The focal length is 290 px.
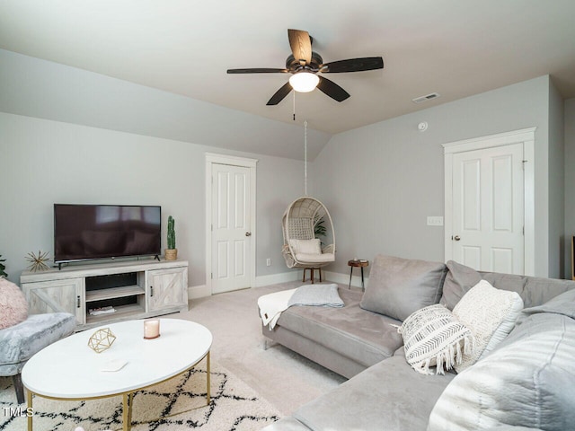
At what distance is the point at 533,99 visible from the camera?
325 centimetres

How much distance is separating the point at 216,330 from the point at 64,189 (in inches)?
97.1

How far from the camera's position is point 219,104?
3.96 m

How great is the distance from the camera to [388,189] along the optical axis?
4.66 metres

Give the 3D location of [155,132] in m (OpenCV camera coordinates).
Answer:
(-1.82, -1.15, 4.04)

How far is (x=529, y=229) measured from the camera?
129 inches

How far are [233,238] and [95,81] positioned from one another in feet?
9.10

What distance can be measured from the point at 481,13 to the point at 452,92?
4.96ft

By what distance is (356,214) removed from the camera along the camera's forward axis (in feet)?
16.9

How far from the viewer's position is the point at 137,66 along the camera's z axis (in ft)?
9.59

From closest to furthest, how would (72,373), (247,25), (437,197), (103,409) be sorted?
1. (72,373)
2. (103,409)
3. (247,25)
4. (437,197)

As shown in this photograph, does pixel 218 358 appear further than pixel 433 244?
No

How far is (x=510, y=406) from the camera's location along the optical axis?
2.02 feet

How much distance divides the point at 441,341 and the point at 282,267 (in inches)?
167

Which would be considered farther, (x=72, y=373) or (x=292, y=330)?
(x=292, y=330)

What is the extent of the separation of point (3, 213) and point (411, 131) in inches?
205

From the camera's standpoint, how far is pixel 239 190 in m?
4.94

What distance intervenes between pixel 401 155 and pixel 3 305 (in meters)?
4.73

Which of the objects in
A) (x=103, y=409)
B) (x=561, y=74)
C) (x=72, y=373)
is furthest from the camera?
(x=561, y=74)

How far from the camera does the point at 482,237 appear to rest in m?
3.69

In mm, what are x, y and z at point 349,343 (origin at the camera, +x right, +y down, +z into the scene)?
(395, 811, 1852)

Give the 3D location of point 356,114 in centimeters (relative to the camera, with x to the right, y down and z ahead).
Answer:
(103, -151, 436)

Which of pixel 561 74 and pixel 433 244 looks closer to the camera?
pixel 561 74
